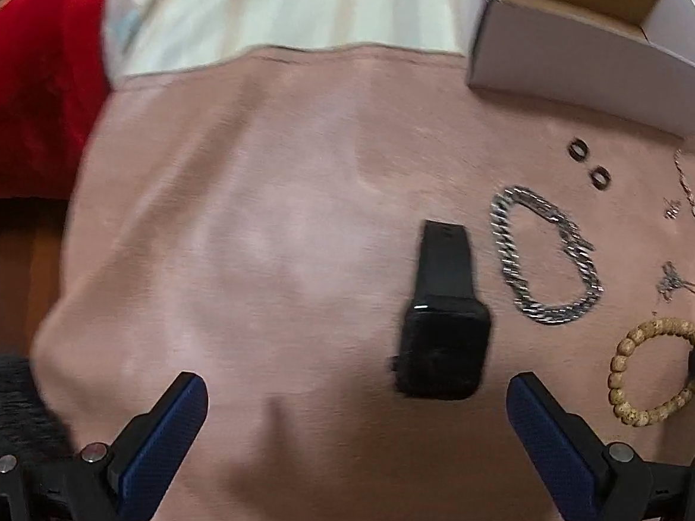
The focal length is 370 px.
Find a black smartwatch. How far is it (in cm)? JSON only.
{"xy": [442, 333], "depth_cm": 12.0}
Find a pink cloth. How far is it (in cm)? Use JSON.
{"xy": [264, 234], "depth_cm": 17.9}
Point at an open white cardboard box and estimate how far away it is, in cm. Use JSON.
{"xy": [590, 61], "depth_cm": 14.0}
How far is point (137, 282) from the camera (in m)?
0.176
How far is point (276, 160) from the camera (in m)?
0.186
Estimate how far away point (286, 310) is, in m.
0.172
